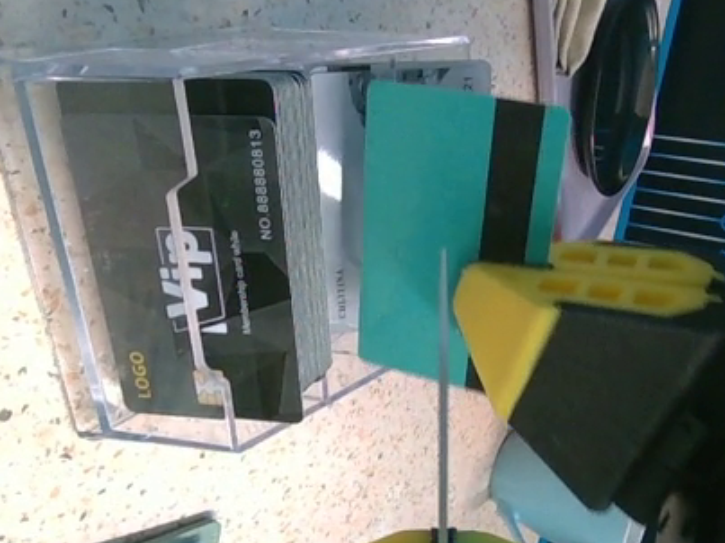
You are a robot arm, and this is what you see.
Could you work out the distance between the spot at [240, 11] and the spot at [195, 85] in inches? Number only.
2.9
From where this photo was taken, how far away is the spot at [349, 213] in inches? Number only.
7.9
Let me know the depth of the spot at [195, 85]. [inches] Number only.
6.6
what depth is the spot at [488, 432] at
[inches] Number only.
18.7
the camera and the spot at [36, 94] less than 3 inches apart? Write 1 for yes and 0 for no.
0
The spot at [362, 117] further away than the spot at [680, 117]? Write 1 for yes and 0 for no.
0
